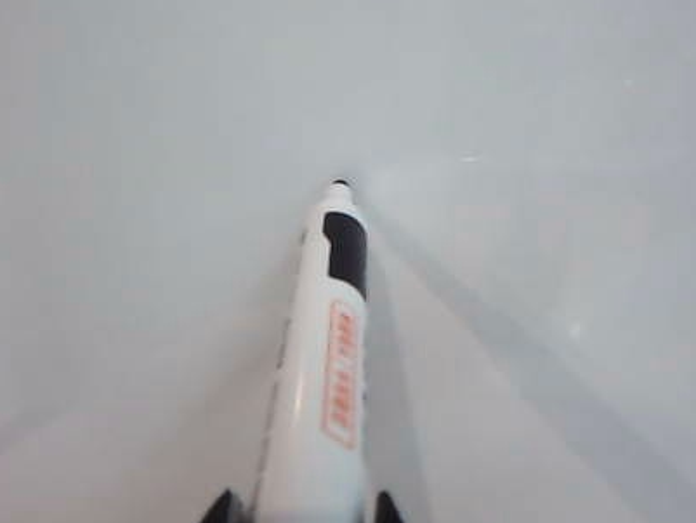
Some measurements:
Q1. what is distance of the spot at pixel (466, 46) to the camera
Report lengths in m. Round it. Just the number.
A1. 0.17

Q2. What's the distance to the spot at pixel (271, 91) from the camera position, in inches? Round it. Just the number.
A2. 8

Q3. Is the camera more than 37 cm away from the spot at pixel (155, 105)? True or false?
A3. false

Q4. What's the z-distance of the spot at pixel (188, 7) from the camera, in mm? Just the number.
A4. 209

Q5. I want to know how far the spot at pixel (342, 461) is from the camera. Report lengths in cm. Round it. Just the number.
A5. 11

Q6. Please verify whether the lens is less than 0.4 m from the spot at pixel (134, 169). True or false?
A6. true

